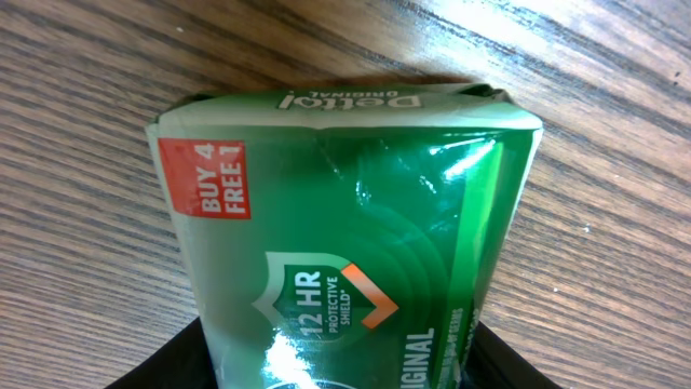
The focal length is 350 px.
Q: Can you tell how far point column 584, row 308 is from the camera, in centimeters? No need to be exact.
A: 10 centimetres
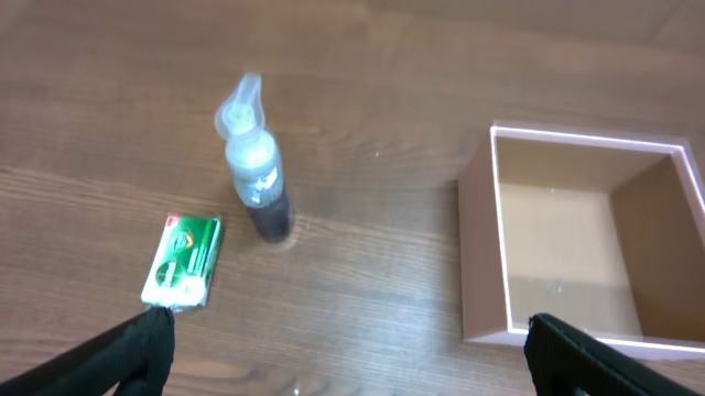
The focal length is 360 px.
Q: Can you tell how far point column 247, row 154 is from the camera, in centimeters? No need to be exact.
A: 27 centimetres
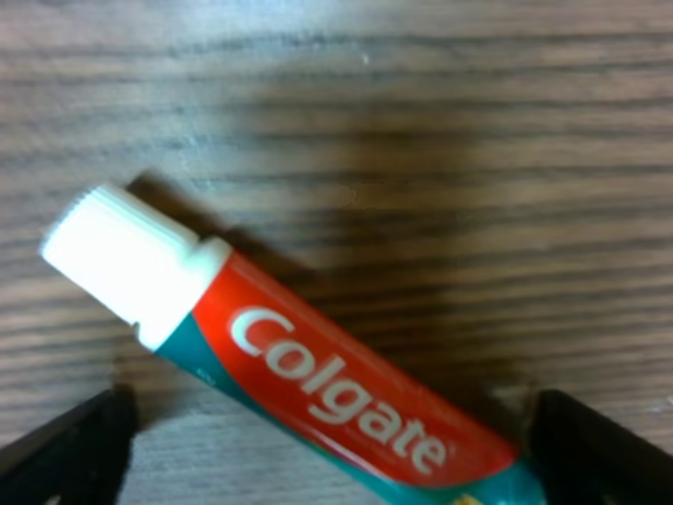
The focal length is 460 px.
Q: Can you tell how far point column 204, row 418 is from the camera, in centimeters? No need to be exact.
A: 10 centimetres
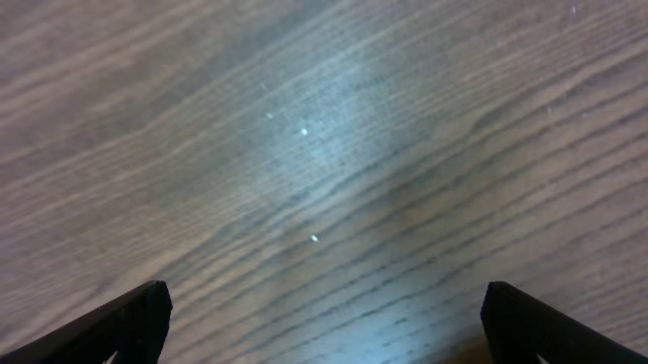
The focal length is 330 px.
Q: Can you tell how far point column 71, row 174 is from the camera, in centimeters? No need to be exact.
A: 19 centimetres
